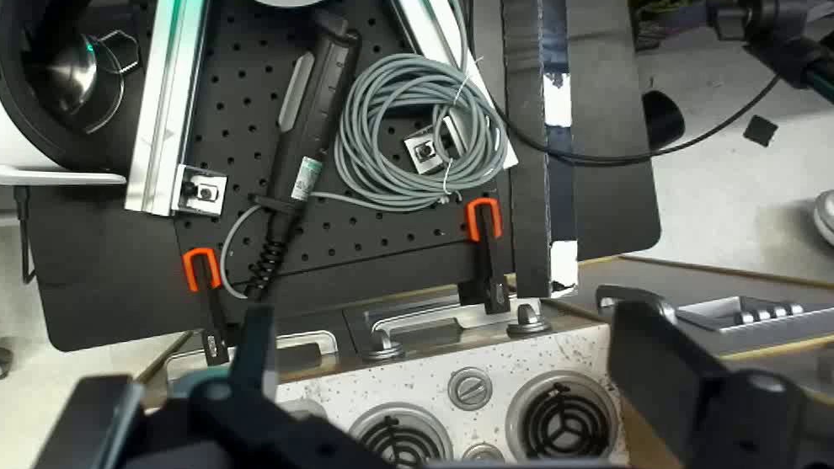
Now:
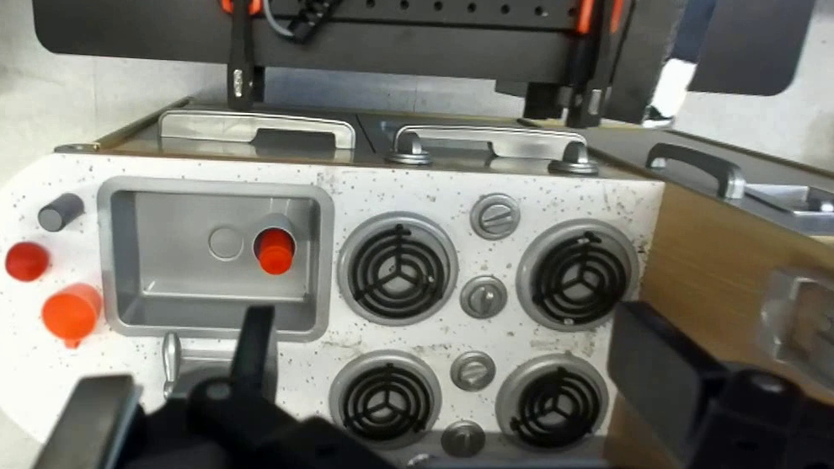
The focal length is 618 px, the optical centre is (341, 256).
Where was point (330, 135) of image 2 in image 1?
[315, 344]
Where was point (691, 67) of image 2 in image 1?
[573, 243]
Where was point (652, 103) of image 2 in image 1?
[552, 278]
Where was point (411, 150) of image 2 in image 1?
[382, 346]
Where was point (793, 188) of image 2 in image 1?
[726, 300]
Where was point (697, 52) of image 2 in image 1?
[573, 232]
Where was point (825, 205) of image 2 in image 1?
[746, 317]
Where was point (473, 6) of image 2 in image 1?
[385, 241]
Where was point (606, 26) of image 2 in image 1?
[491, 233]
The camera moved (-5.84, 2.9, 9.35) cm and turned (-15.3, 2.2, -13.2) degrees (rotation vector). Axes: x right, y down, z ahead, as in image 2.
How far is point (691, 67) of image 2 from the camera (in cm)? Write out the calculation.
Same point in image 1: (573, 243)
Lens distortion: small
Corrected for the turn = (573, 243) rotated by (15.3, -2.2, 13.2) degrees = (569, 129)
Parallax in x = 569 - 691 = -122 px
Pixels from centre = 569 - 341 = 228 px
Depth = (focal length · move right - pixels from centre · move ahead) / parallax = (618 · (-5.84) - 228 · 9.35) / (-122) = (-3609.12 - 2131.8) / (-122) = -5740.92 / (-122) = 47.1 cm
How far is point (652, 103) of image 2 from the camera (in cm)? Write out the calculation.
Same point in image 1: (552, 278)
Lens distortion: small
Corrected for the turn = (552, 278) rotated by (15.3, -2.2, 13.2) degrees = (538, 159)
Parallax in x = 538 - 652 = -114 px
Pixels from centre = 538 - 341 = 197 px
Depth = (focal length · move right - pixels from centre · move ahead) / parallax = (618 · (-5.84) - 197 · 9.35) / (-114) = (-3609.12 - 1841.95) / (-114) = -5451.07 / (-114) = 47.8 cm
